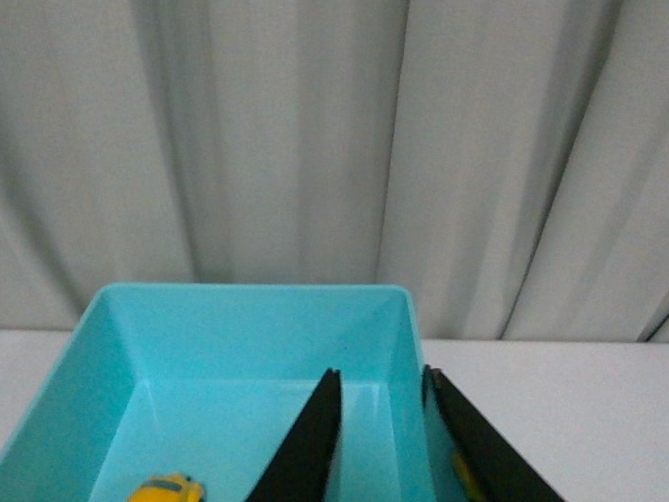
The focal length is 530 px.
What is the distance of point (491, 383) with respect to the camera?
466 millimetres

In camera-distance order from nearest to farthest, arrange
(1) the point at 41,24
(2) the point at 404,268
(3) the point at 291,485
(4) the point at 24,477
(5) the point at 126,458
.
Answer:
1. (3) the point at 291,485
2. (4) the point at 24,477
3. (1) the point at 41,24
4. (5) the point at 126,458
5. (2) the point at 404,268

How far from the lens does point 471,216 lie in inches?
16.44

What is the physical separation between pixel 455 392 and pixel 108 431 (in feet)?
1.245

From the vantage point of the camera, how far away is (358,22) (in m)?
0.341

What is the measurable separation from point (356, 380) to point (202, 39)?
11.51 inches

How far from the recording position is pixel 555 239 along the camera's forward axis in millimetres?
423

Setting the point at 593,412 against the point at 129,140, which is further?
the point at 593,412

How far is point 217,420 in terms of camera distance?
0.421 metres

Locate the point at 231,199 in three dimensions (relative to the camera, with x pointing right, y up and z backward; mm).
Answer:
(-81, 40, -412)

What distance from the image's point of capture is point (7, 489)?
0.274 m

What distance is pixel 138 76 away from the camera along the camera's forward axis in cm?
34.2

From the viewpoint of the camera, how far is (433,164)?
15.27 inches

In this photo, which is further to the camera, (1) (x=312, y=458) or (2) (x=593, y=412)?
(2) (x=593, y=412)

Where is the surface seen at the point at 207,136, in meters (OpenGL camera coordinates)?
(-0.094, 0.084, -0.388)

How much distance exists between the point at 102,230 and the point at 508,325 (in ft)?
1.221

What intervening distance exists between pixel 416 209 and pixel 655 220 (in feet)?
0.607

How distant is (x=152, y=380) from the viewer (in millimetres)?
451

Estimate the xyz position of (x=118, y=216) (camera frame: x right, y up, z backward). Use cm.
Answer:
(-17.1, 2.7, -41.1)

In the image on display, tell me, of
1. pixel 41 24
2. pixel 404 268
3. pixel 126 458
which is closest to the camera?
pixel 41 24

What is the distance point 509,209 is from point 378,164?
0.109m

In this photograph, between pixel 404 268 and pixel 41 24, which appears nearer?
pixel 41 24

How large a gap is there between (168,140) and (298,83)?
10.5cm
